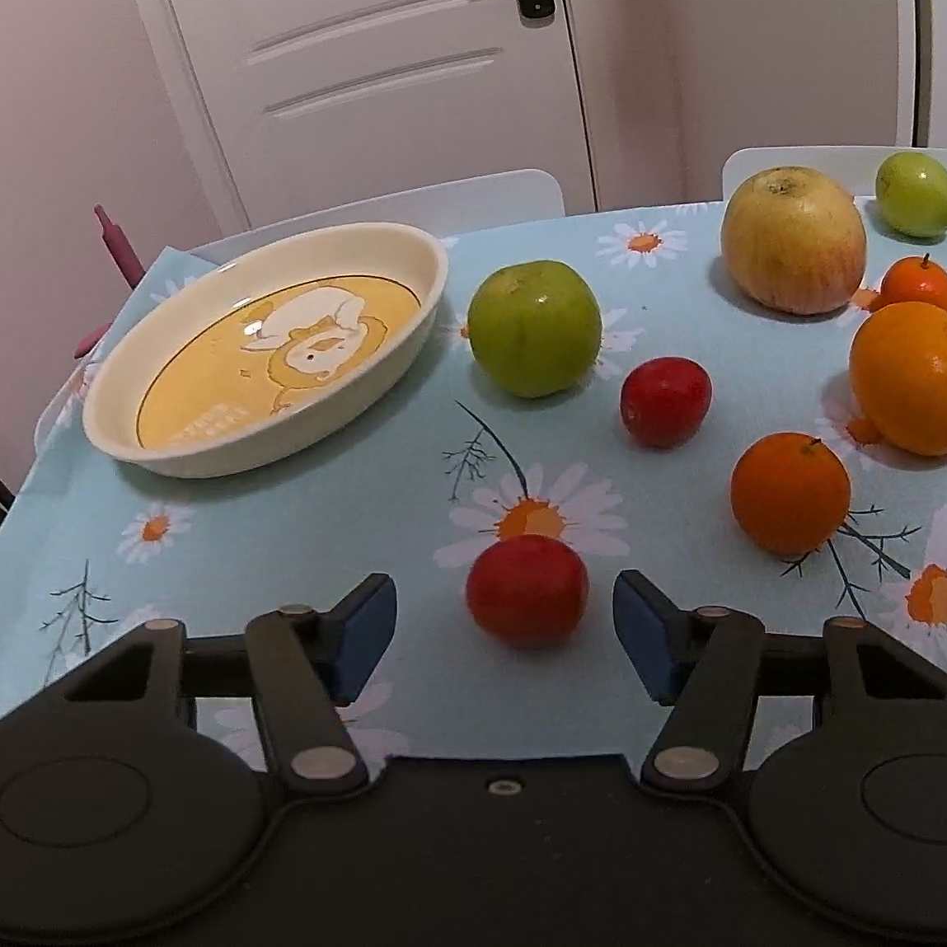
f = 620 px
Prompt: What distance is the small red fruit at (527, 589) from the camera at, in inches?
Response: 6.2

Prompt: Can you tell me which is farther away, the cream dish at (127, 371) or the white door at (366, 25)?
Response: white door

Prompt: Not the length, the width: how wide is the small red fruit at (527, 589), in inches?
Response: 1.3

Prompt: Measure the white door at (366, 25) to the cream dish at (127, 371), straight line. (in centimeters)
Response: 101.3

